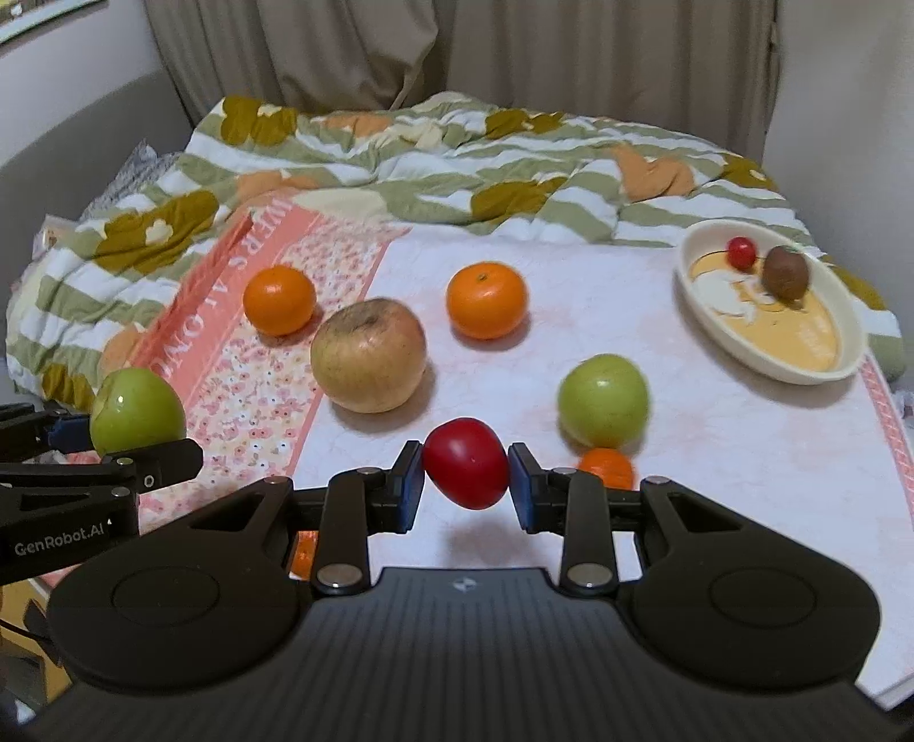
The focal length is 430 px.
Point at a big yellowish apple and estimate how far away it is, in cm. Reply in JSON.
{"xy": [369, 355], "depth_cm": 23.2}
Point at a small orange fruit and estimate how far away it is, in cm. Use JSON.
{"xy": [607, 466], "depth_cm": 20.6}
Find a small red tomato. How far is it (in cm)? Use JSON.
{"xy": [466, 463], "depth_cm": 13.1}
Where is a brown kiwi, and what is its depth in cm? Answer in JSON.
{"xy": [787, 273], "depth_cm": 29.5}
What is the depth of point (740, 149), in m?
1.13
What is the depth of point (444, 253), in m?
0.38
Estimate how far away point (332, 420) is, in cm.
26.9
